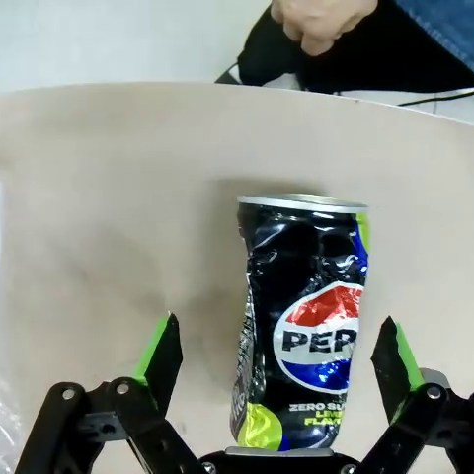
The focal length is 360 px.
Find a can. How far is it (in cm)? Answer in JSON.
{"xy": [304, 239], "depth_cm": 11.8}
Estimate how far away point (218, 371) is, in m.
0.172
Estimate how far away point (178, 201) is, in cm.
15.3
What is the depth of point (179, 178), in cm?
15.1
